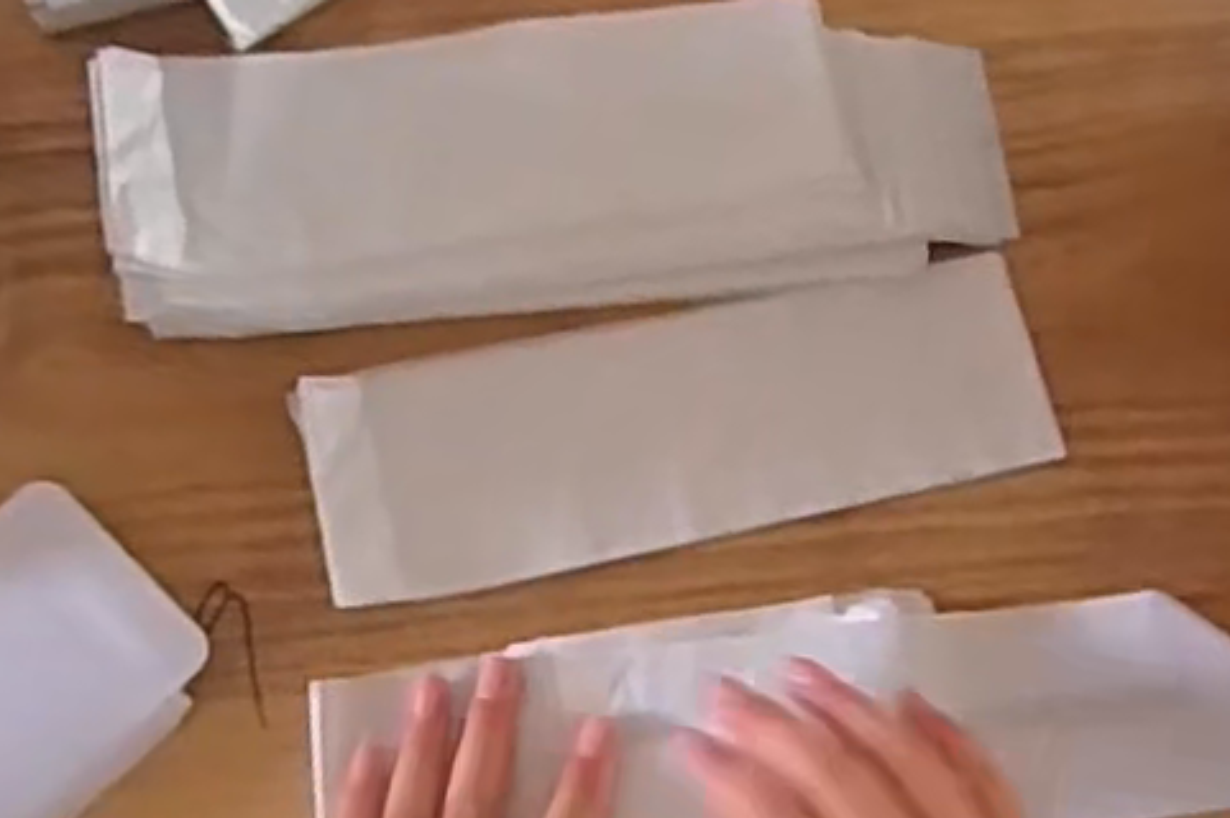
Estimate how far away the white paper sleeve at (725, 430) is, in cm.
57.3
